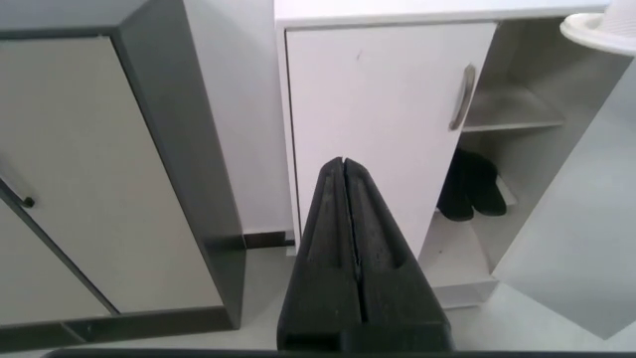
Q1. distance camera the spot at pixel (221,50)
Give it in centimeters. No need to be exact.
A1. 59cm

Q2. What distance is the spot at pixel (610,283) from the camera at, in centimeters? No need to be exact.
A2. 58cm

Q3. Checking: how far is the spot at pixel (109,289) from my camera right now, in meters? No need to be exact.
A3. 0.62m

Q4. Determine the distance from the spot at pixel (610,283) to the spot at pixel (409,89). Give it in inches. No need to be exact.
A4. 21in

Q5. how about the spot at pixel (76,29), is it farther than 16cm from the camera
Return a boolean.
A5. true

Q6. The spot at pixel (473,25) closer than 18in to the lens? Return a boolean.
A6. true

